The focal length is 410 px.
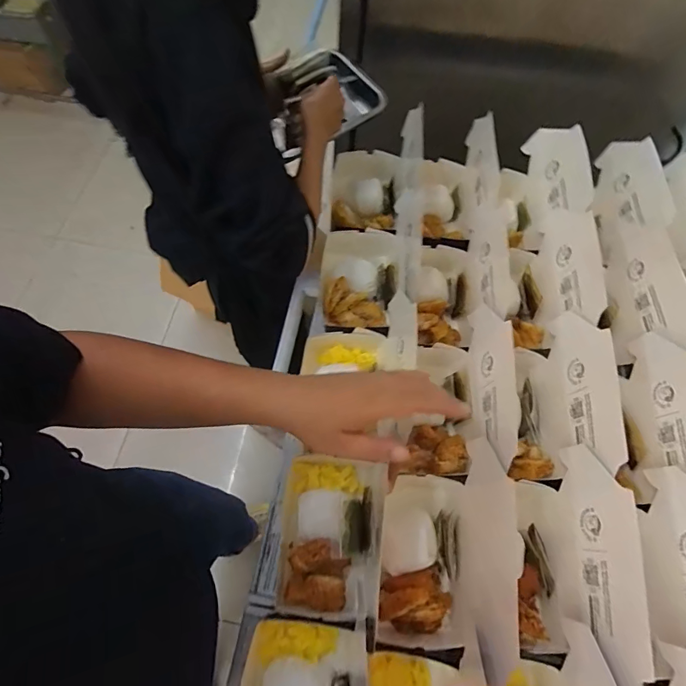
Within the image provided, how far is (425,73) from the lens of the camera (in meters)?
1.033

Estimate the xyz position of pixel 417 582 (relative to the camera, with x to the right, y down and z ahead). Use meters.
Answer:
(0.093, 0.299, 0.516)

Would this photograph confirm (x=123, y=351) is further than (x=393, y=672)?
No

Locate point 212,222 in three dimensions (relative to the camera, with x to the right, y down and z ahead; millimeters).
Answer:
(-154, -143, 490)

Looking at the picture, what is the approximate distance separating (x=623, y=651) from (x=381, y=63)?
116.3 cm

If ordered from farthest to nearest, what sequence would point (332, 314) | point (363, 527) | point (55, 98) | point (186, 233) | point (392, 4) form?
point (55, 98) > point (392, 4) > point (332, 314) > point (186, 233) > point (363, 527)

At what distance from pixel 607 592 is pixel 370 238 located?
587 millimetres

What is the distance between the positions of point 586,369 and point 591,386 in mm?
25

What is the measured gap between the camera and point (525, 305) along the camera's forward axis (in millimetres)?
710

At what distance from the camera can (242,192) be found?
1.563ft

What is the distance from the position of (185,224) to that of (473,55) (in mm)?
888

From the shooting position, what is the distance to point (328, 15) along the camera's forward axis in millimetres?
1075

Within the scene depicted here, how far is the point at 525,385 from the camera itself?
2.144ft

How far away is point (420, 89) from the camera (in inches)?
40.56

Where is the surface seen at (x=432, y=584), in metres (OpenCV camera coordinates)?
(0.113, 0.305, 0.524)

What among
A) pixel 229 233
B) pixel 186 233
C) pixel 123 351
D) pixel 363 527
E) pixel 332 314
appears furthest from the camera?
pixel 332 314

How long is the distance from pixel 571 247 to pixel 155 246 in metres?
0.691

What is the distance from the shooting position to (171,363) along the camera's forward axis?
1.313 feet

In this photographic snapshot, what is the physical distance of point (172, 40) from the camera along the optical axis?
53.5cm

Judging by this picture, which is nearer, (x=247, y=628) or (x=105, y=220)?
(x=247, y=628)

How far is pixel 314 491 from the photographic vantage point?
571 mm

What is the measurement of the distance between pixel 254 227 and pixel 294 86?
0.427 meters

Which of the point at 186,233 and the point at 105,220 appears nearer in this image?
the point at 186,233
